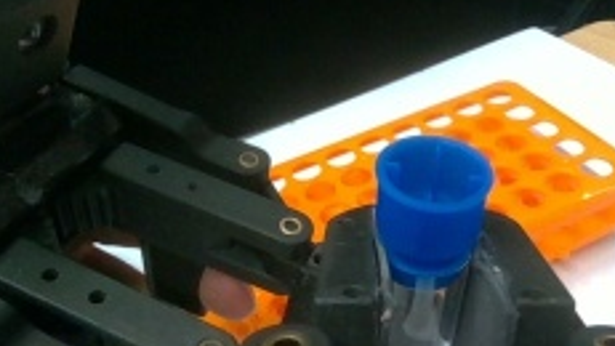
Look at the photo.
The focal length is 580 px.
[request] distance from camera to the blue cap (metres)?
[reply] 0.07 metres
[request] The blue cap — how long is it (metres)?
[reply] 0.02 metres
